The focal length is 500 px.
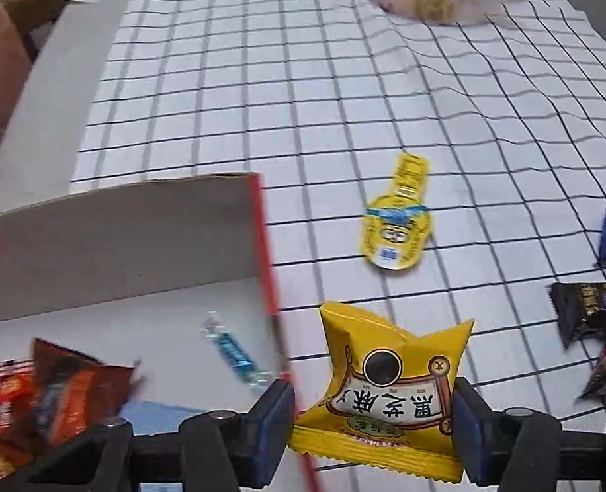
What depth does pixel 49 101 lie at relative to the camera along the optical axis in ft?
1.636

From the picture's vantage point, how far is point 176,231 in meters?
0.305

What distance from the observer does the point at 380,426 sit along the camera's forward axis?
129 mm

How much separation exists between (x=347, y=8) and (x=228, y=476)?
616 mm

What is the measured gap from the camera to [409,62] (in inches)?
19.78

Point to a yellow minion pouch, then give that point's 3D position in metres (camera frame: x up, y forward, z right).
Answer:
(395, 229), at (0.013, 0.371, 0.070)

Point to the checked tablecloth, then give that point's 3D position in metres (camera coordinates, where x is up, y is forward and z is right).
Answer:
(349, 96), at (0.149, 0.479, 0.044)

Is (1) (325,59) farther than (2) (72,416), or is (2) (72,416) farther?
(1) (325,59)

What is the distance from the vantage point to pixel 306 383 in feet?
1.023

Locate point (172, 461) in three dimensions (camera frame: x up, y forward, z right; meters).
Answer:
(-0.043, 0.092, -0.028)

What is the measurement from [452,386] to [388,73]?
0.440m

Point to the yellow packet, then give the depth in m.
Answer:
[386, 384], 0.131 m

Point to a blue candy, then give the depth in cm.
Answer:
(237,354), 31.4 cm

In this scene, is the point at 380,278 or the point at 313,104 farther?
the point at 313,104

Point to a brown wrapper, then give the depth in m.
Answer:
(75, 397), 0.253 m

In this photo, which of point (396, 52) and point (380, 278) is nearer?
point (380, 278)

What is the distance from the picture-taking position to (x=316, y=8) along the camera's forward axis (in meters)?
0.586

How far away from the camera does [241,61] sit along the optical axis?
1.703 feet

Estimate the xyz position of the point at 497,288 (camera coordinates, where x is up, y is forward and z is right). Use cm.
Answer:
(-3.1, 34.9, 14.4)

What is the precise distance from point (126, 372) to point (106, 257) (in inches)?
2.97

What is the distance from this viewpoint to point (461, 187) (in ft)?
1.334

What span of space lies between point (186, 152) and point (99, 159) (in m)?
0.086
